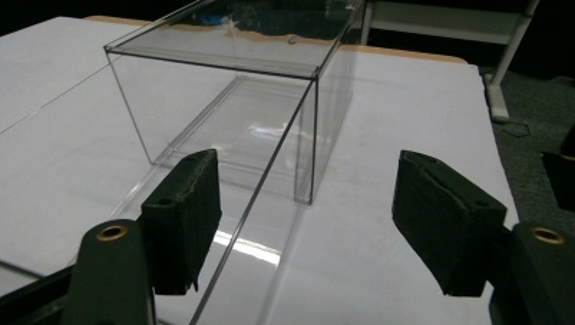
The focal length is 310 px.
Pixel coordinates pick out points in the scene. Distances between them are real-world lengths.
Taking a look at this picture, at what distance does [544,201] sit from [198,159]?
4.955ft

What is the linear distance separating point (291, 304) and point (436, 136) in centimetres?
22.7

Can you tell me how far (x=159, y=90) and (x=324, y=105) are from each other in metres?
0.142

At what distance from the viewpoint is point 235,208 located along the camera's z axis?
9.90 inches

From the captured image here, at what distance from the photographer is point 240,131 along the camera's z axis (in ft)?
1.082

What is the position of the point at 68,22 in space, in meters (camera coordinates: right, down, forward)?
(-0.442, -0.283, 0.613)

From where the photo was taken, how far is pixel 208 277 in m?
0.207

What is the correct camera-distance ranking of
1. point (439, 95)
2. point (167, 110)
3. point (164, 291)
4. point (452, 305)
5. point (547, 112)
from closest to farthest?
point (164, 291)
point (452, 305)
point (167, 110)
point (439, 95)
point (547, 112)

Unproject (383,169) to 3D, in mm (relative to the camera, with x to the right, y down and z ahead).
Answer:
(87, 7, 283)

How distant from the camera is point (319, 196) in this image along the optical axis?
0.850 feet

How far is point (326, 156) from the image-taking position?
28.7 centimetres

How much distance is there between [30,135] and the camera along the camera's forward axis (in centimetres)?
33.1

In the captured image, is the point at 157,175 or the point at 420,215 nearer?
the point at 420,215

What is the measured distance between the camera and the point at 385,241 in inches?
8.91

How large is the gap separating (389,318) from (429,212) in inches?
5.23

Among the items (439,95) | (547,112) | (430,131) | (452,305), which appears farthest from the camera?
(547,112)

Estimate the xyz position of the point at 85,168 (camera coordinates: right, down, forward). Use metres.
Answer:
(-0.191, 0.005, 0.290)

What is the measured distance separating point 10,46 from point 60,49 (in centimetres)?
9.7

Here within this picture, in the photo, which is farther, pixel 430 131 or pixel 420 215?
pixel 430 131

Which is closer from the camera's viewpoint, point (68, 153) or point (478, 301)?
point (478, 301)

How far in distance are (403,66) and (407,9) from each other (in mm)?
1501

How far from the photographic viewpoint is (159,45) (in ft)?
0.818

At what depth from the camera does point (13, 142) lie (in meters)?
0.321
